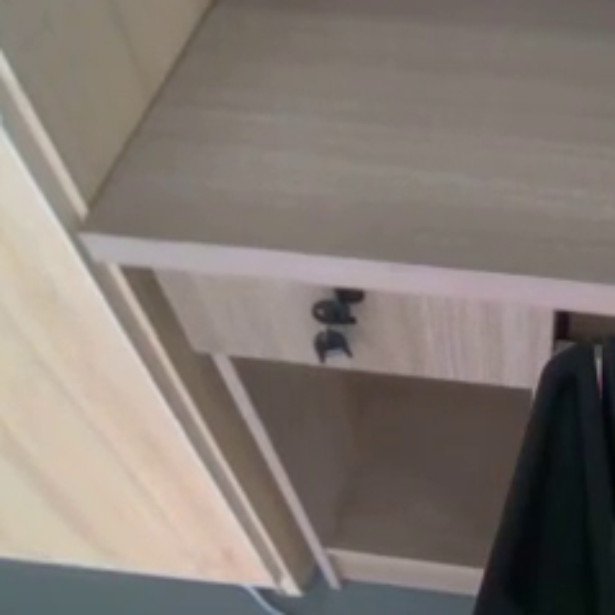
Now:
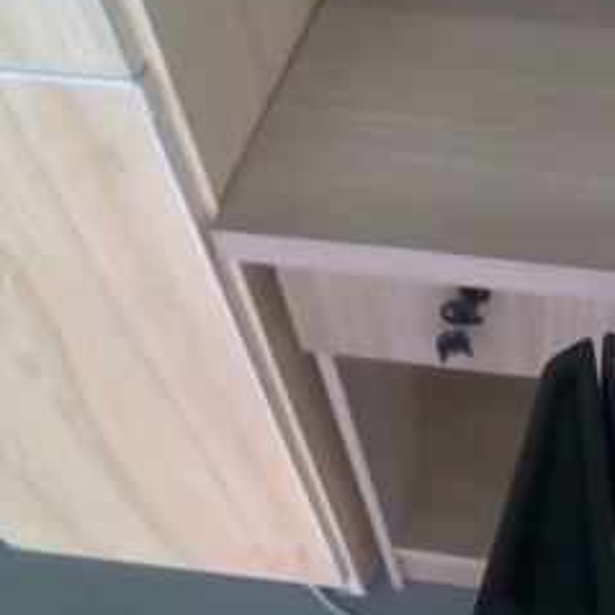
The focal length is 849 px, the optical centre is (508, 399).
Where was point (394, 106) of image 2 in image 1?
[275, 108]
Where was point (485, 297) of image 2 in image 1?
[359, 297]
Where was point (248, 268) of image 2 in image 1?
[128, 272]
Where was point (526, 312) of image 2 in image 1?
[401, 312]
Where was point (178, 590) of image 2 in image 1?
[118, 592]
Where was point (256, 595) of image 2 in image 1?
[195, 597]
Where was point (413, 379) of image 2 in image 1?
[342, 380]
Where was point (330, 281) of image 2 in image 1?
[208, 283]
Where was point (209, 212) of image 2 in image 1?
[79, 214]
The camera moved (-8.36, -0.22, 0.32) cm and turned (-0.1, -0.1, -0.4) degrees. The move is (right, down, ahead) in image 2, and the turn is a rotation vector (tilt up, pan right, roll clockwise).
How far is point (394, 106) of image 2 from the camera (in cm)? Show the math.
In image 1: (275, 108)
Lens distortion: small
Without the rotation = (275, 108) rotated by (0.1, 0.1, 0.4) degrees = (278, 105)
Disparity in x = 278 - 394 = -116 px
Pixels from centre = 278 - 508 = -230 px
Depth = (focal length * move right - pixels from centre * move ahead) / disparity = (849 * (-8.36) - (-230) * 0.32) / (-116) = (-7097.64 - (-73.6)) / (-116) = -7024.04 / (-116) = 60.6 cm
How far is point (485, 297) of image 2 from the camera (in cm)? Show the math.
In image 1: (359, 297)
Lens distortion: small
Without the rotation = (359, 297) rotated by (0.1, 0.1, 0.4) degrees = (361, 294)
Disparity in x = 361 - 485 = -124 px
Pixels from centre = 361 - 508 = -147 px
Depth = (focal length * move right - pixels from centre * move ahead) / disparity = (849 * (-8.36) - (-147) * 0.32) / (-124) = (-7097.64 - (-47.04)) / (-124) = -7050.6 / (-124) = 56.9 cm
